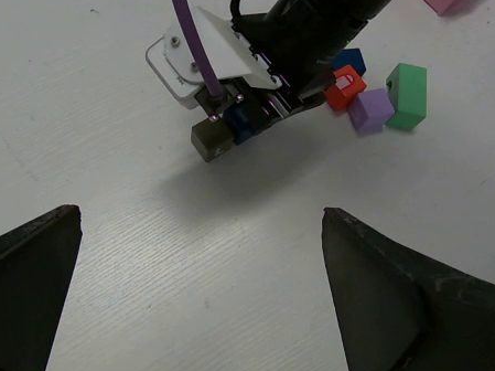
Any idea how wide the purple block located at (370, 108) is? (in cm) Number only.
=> 3.9
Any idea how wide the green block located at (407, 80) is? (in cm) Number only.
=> 3.5
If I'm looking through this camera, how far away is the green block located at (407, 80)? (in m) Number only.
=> 0.436
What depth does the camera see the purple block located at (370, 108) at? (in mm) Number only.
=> 419
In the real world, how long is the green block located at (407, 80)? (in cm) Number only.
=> 6.7
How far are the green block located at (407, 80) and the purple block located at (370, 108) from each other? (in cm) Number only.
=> 5.6
